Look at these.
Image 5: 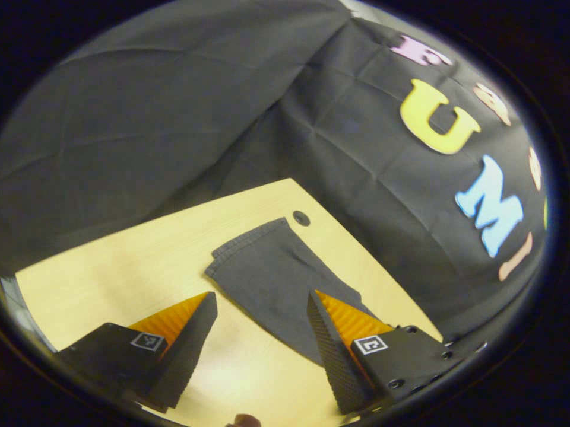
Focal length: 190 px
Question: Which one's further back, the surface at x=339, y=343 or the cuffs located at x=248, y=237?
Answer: cuffs located at x=248, y=237

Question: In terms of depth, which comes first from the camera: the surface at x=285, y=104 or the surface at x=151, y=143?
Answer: surface at x=151, y=143

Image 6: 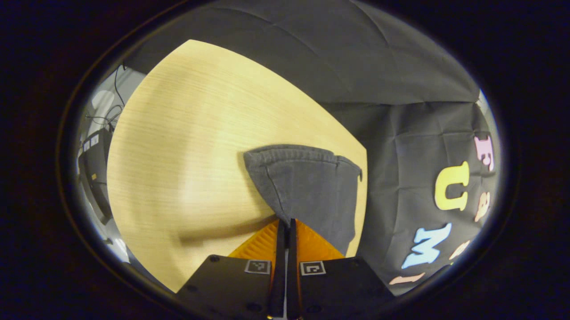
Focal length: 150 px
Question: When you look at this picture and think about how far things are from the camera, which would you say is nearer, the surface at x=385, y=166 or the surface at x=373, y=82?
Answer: surface at x=373, y=82

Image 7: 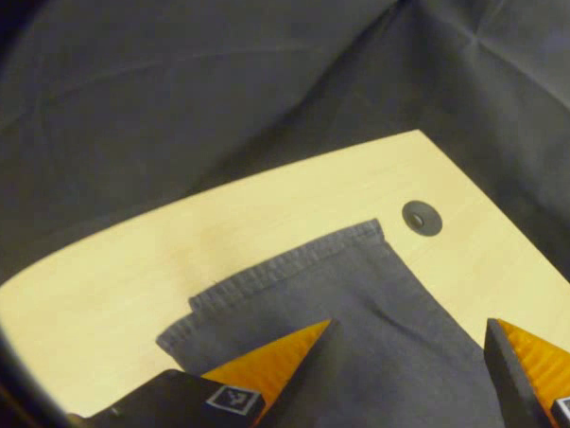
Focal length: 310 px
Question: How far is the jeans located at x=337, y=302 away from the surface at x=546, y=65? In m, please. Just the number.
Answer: 0.661

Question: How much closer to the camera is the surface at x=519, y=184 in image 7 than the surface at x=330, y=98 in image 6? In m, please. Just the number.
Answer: 0.403

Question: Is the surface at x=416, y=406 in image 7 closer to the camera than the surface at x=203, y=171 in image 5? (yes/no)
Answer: Yes.

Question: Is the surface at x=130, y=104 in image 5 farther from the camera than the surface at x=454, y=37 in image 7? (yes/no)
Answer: No.

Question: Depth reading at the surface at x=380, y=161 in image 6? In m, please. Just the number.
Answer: 0.803

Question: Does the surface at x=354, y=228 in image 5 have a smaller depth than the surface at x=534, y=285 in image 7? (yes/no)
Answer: No.

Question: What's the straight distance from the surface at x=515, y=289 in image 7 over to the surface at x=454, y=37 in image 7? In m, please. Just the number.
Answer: 0.723

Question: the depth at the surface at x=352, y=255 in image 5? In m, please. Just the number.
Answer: 0.570

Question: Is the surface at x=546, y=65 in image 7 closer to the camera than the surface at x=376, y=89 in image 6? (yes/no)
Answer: Yes.

